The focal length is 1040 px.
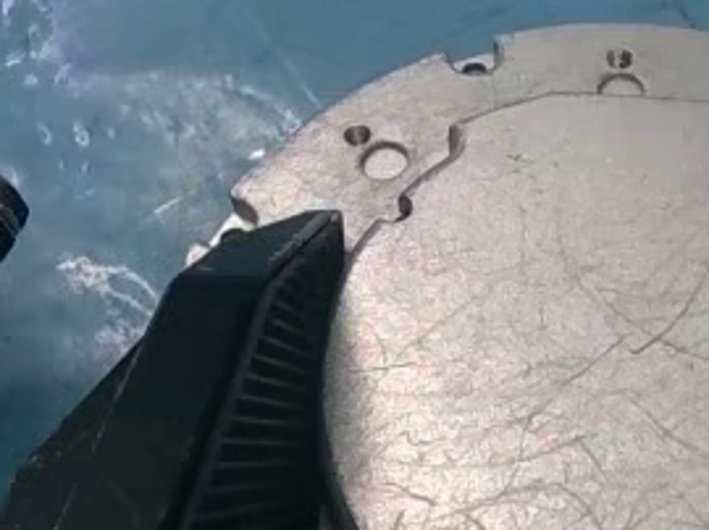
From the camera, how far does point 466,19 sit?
0.589 ft

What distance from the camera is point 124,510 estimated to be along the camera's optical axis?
6.7 cm

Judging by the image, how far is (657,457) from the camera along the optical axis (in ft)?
0.277

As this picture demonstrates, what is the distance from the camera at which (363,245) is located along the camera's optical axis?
10.3 cm

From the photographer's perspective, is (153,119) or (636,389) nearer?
(636,389)

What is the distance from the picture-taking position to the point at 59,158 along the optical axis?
0.182 metres

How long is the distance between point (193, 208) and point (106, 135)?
2.4 centimetres

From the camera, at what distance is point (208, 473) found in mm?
71

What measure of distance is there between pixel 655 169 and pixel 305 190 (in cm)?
3.7

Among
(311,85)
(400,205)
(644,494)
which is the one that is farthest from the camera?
(311,85)

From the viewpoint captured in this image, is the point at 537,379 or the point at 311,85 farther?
the point at 311,85

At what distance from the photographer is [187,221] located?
17.0cm

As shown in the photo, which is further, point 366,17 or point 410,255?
point 366,17

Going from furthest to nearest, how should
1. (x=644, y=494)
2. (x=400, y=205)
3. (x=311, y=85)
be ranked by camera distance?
(x=311, y=85), (x=400, y=205), (x=644, y=494)

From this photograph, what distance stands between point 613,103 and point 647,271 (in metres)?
0.021

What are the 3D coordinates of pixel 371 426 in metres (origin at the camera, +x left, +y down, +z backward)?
(-0.002, 0.014, -0.092)

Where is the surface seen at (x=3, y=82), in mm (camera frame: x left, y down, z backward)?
(61, -33, -190)

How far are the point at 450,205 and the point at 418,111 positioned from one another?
18 mm

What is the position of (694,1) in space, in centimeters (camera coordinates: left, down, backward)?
(-5.9, -4.6, -17.2)

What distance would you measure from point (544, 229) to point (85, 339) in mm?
87

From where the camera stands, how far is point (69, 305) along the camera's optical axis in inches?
6.56

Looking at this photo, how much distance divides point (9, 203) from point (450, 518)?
0.066 meters

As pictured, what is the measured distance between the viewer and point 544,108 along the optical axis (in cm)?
10.7
